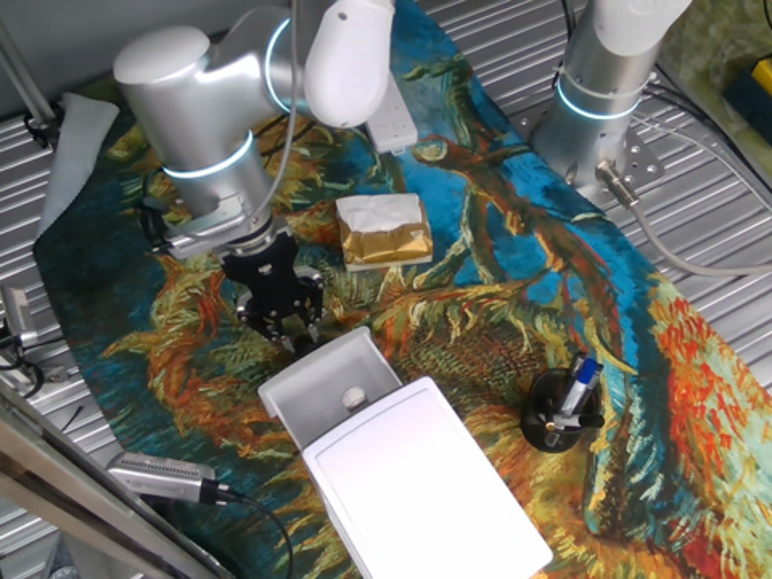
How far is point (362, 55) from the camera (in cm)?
69.8
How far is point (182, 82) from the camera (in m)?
0.696
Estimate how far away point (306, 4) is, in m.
0.696
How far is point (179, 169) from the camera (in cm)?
75.9
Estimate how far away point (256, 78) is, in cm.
72.9
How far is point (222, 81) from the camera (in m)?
0.718
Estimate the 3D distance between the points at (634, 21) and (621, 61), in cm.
7.1
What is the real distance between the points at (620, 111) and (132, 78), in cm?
68.7
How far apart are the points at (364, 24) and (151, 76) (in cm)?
20.2
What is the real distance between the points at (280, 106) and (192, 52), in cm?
10.4
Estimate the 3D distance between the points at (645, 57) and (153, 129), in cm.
63.7
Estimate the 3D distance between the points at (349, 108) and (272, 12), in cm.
14.0
